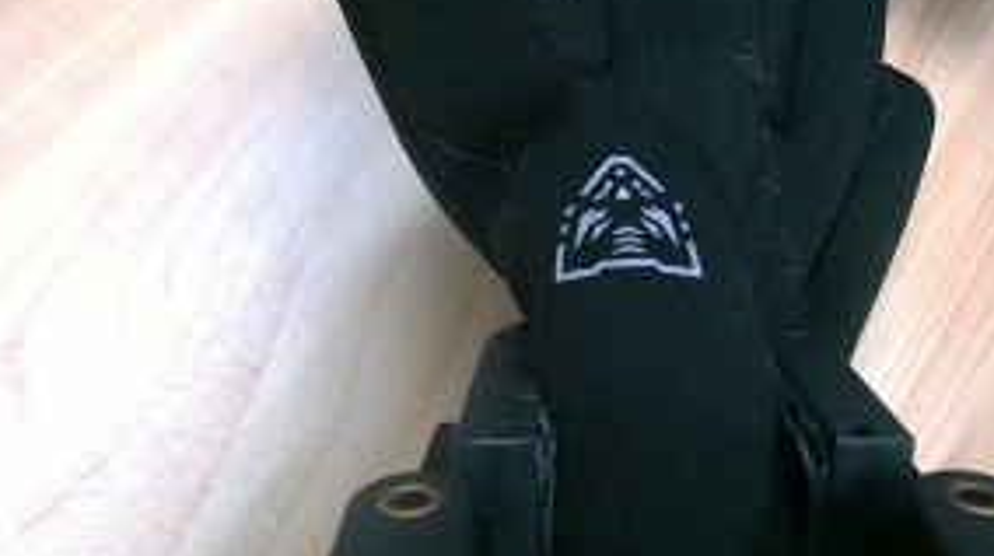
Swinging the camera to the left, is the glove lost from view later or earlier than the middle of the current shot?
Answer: earlier
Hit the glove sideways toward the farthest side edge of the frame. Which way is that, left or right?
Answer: left
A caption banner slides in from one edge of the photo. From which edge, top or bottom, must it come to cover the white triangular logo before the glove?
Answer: top
